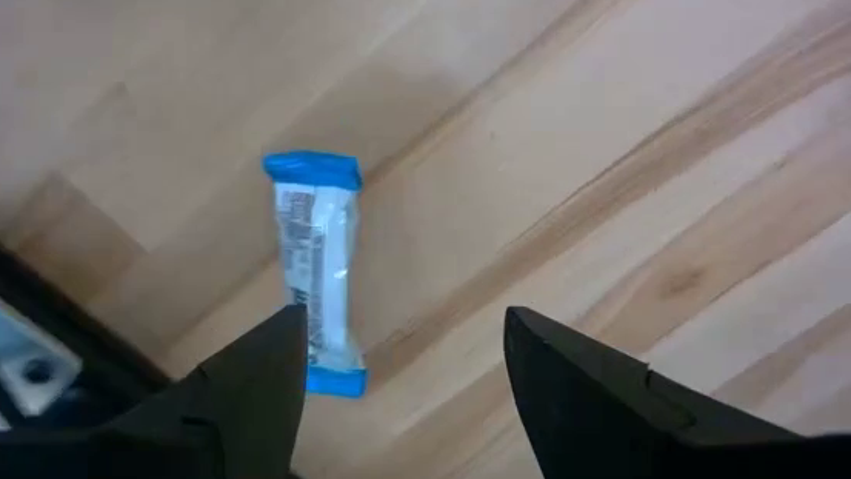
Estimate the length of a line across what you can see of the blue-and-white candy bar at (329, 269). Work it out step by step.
True span ≈ 8.8 cm
Edge pixels: (308, 151), (352, 398)
Apparent span = √((352 - 308)² + (398 - 151)²) = 251 px
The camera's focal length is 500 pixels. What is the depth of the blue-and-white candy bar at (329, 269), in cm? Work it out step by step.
Depth = focal length · true span / apparent span = 500 · 8.8 / 251 = 17.5 cm
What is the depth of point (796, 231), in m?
0.207
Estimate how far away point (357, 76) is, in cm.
16.4
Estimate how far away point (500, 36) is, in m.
0.165
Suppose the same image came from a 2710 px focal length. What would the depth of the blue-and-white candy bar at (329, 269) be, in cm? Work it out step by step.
Depth = focal length · true span / apparent span = 2710 · 8.8 / 251 = 95.0 cm
